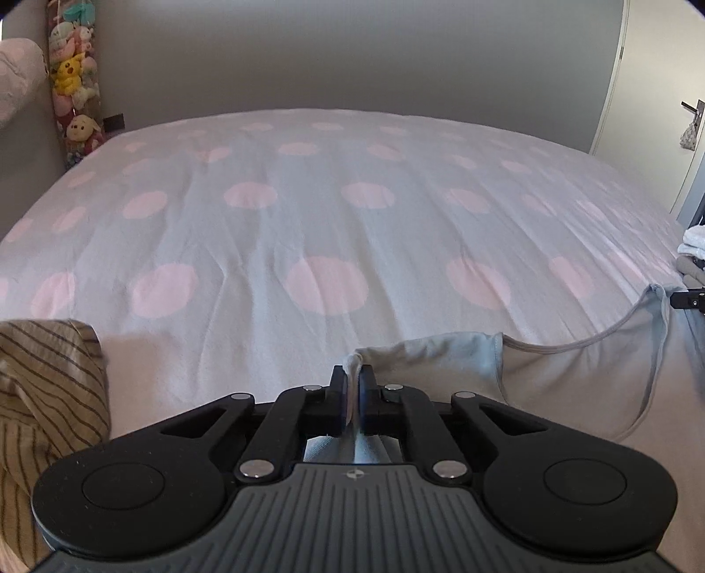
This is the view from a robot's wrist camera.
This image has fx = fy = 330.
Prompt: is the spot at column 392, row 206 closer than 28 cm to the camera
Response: No

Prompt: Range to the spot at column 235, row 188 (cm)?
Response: 40.1 cm

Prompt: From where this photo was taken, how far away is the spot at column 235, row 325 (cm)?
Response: 24.3 cm

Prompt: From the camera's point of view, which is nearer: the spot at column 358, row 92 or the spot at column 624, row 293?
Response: The spot at column 624, row 293

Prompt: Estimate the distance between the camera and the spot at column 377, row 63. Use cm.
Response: 129.2 cm

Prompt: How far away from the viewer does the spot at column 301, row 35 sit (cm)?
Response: 115.0 cm

